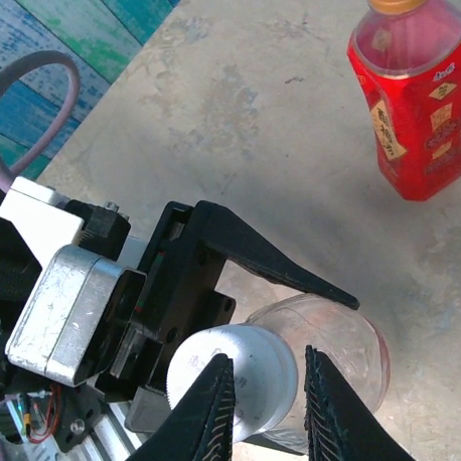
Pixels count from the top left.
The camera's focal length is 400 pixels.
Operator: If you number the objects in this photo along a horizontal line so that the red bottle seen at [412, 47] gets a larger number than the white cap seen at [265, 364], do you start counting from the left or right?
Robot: left
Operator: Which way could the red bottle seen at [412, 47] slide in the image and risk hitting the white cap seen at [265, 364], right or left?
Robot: left
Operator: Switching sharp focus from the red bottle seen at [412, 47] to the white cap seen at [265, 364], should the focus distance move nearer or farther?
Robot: nearer
